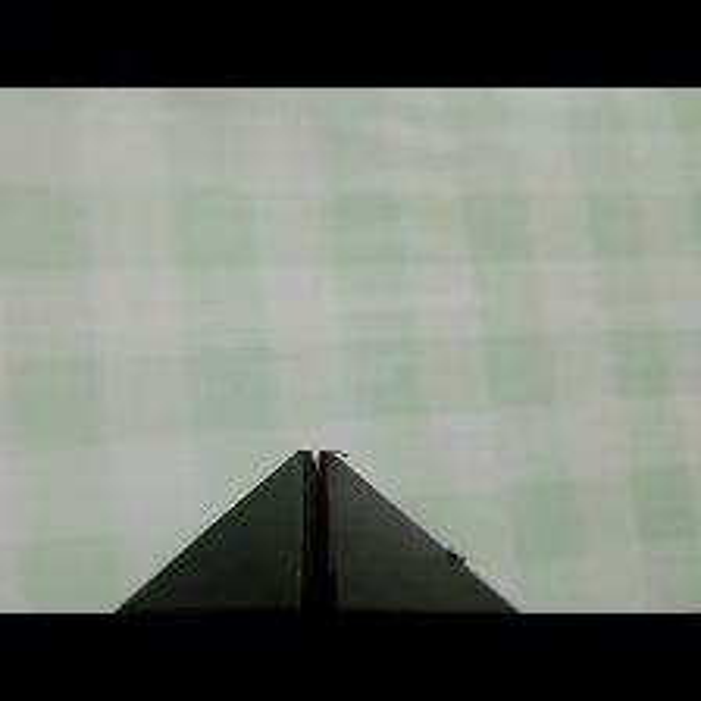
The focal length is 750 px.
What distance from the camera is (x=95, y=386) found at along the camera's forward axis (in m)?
0.333

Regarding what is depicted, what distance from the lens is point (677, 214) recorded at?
453mm

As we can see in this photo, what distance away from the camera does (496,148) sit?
42.2 cm

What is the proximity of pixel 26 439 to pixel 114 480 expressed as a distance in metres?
0.041

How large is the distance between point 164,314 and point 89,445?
0.224ft

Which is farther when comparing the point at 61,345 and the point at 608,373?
the point at 608,373

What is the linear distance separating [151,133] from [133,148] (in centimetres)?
1.3

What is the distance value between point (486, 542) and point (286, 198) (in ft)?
0.654

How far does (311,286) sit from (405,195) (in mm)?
75

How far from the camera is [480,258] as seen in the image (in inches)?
15.96

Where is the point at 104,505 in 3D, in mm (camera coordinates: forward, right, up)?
(325, -96, -62)

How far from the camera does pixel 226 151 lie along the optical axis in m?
0.373

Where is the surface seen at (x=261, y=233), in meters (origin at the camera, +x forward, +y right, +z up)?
(0.370, -0.032, 0.064)

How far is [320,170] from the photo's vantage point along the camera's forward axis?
38.6 cm

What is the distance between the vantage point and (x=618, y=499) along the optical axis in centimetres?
40.3

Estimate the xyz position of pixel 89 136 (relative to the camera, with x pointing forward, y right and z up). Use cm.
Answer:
(35.4, -11.2, 10.7)

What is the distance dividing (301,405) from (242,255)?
0.257ft

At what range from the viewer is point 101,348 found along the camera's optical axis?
1.104 ft

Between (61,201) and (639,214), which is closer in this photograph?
(61,201)

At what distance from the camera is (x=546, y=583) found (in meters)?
0.381

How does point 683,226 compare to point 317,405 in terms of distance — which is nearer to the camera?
point 317,405
